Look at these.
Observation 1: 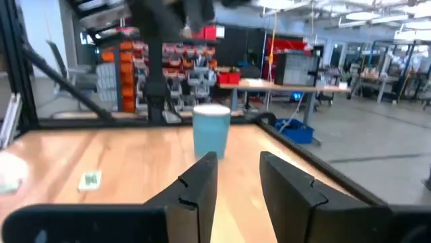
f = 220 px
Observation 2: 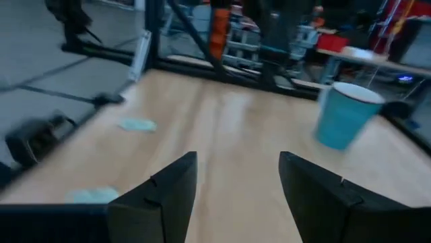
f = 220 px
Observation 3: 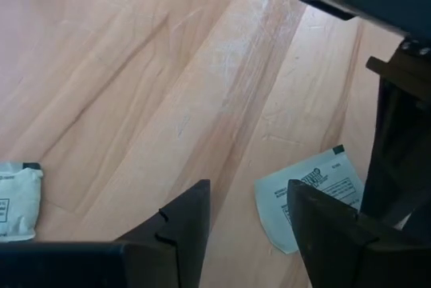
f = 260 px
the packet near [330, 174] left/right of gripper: right
